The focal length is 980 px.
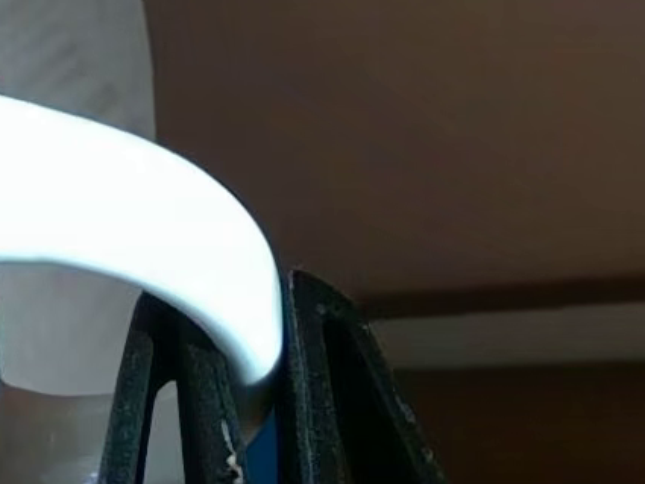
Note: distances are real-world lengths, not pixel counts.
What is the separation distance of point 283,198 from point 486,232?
140mm

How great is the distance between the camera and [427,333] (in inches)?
28.16

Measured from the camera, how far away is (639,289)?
65.4cm

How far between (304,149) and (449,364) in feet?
0.642

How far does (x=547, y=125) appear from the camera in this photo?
0.591 meters

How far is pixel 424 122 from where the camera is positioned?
614 millimetres

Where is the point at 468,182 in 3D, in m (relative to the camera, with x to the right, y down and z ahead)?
(0.087, -0.035, 0.640)

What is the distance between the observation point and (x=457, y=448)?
0.745m

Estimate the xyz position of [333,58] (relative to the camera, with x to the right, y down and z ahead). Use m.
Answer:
(0.003, -0.107, 0.600)

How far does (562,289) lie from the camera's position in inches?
26.70

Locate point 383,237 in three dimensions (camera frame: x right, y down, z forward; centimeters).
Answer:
(3.8, -0.2, 69.5)

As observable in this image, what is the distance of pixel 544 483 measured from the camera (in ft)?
2.381

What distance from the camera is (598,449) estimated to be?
686 millimetres

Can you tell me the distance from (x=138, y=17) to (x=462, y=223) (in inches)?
10.97

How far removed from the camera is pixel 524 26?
55.1 centimetres
